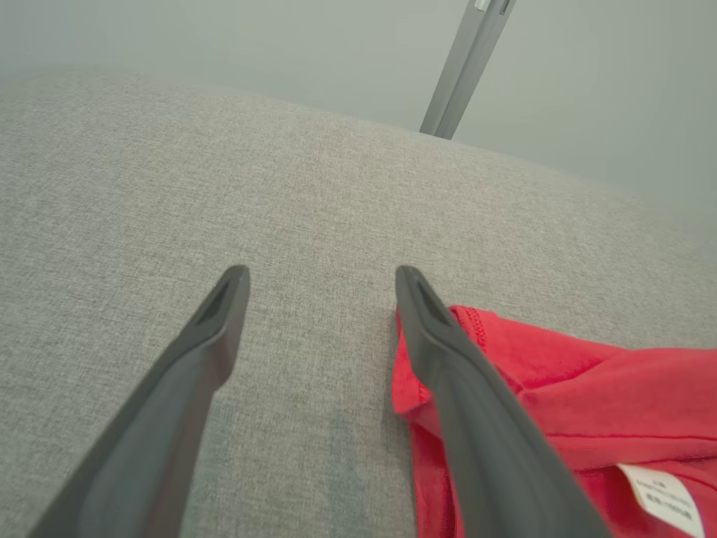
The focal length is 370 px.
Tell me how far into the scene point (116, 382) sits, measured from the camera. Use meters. I'd say 0.132m.
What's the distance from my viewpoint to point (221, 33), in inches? Maybe 23.4in.
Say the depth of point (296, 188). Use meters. The camera is 0.245m from point (296, 188).
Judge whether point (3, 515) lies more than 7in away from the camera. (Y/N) N
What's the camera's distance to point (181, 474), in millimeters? Looks like 62mm.
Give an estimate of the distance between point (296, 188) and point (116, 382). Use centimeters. Estimated: 16.1cm.
